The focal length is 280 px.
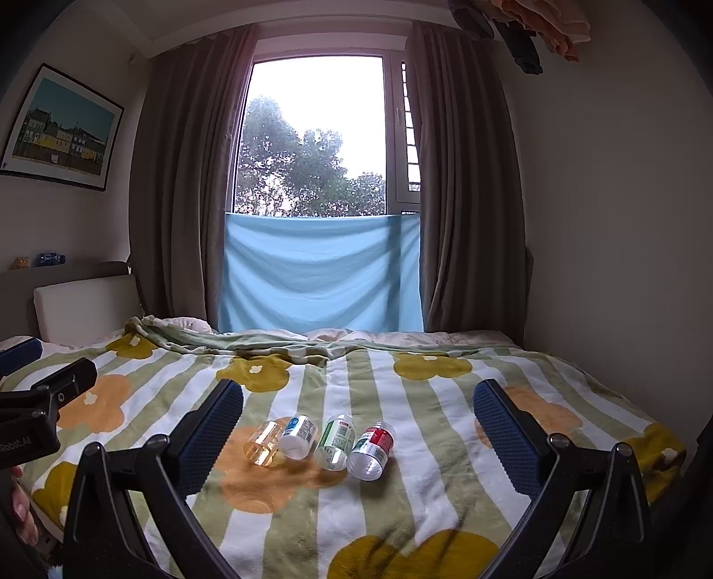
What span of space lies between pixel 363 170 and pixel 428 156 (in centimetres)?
37.4

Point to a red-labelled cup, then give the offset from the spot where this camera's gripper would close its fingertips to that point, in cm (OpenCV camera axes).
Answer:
[372, 451], offset (2.6, 20.6, 27.4)

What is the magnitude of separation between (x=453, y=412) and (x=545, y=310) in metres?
0.84

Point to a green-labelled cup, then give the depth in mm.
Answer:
[337, 442], 429 mm

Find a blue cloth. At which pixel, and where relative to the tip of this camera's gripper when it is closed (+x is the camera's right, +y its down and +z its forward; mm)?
(321, 272), offset (-178, -195, 1250)

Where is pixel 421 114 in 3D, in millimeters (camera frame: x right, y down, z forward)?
(333, -971, 1134)

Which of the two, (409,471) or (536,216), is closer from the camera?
(409,471)

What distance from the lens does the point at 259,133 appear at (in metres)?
1.28

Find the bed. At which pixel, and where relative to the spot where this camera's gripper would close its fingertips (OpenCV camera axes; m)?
(446, 490), offset (0.149, 0.276, 0.233)

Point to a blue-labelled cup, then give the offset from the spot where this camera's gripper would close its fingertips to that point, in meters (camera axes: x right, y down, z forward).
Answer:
(300,435), offset (-0.104, 0.205, 0.324)

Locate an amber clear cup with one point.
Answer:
[264, 443]

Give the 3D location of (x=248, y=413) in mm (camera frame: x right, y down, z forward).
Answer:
(-263, 270, 596)

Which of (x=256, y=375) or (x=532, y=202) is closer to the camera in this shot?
(x=256, y=375)

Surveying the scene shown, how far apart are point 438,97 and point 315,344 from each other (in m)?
1.35

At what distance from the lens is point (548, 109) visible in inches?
30.81

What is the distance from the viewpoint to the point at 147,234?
108.4 cm

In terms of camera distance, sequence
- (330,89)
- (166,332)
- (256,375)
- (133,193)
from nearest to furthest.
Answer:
(256,375) < (166,332) < (133,193) < (330,89)

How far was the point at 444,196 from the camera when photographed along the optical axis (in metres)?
1.17

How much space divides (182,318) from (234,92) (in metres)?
1.18

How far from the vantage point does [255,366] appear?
2.743ft

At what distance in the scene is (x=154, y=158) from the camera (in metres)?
1.01

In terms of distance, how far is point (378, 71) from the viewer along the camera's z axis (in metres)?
1.25

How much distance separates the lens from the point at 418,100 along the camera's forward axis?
1.12 meters
